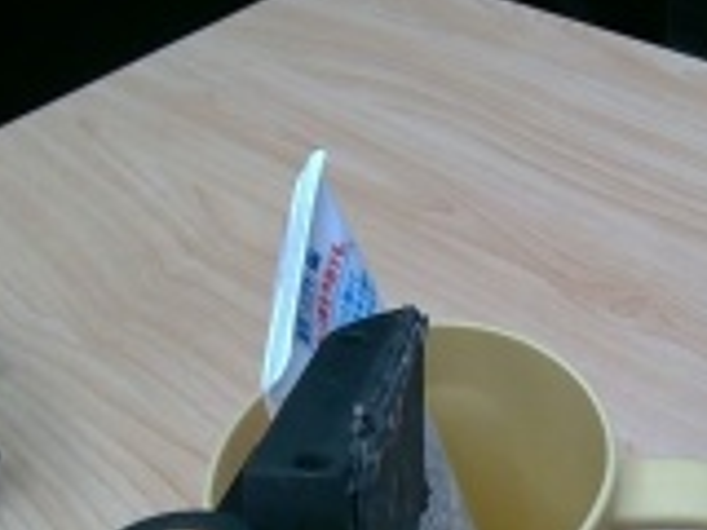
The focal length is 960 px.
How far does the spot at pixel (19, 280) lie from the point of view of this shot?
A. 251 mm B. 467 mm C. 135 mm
B.
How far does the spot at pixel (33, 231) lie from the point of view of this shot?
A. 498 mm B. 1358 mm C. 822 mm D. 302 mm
A.
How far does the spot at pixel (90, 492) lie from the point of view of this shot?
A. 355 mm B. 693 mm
A.
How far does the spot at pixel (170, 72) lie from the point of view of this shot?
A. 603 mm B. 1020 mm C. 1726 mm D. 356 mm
A.
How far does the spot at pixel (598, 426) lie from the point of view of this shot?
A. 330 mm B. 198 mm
B.
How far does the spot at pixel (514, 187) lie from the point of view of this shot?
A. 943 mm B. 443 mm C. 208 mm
B.
